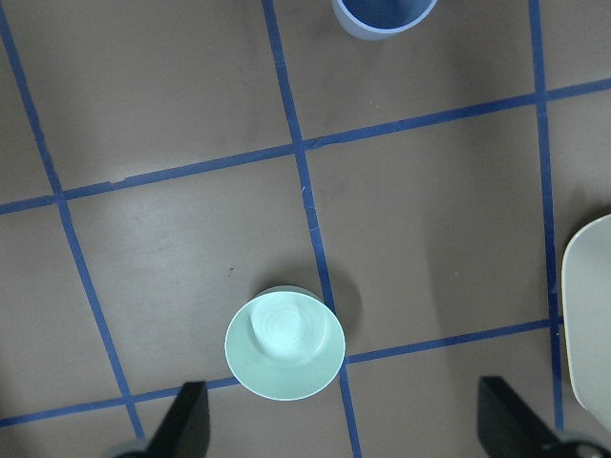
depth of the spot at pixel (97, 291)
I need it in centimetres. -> 47.3 cm
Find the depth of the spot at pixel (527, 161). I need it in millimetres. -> 440 mm
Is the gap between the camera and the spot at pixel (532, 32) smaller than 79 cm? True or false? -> true
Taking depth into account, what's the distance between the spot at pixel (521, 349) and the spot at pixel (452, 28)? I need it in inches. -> 13.7 in
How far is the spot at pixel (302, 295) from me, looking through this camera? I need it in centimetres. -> 43.0 cm
